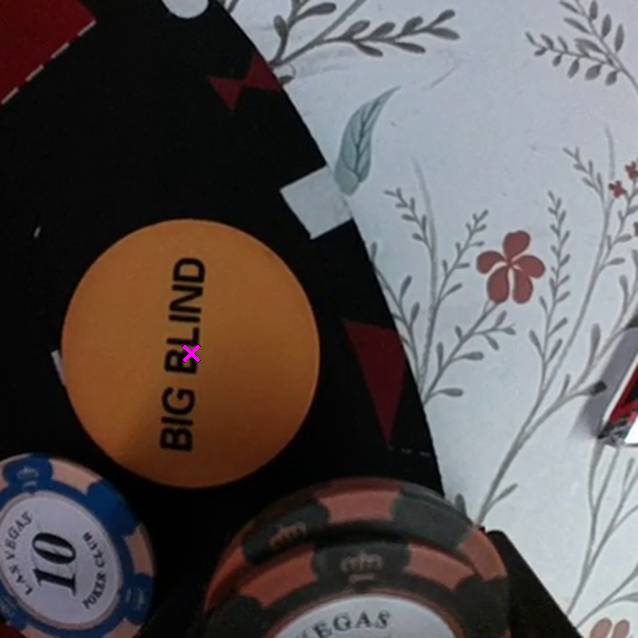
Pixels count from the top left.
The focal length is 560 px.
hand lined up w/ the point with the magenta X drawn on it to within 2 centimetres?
no
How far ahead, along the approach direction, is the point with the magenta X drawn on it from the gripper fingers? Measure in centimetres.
1.8
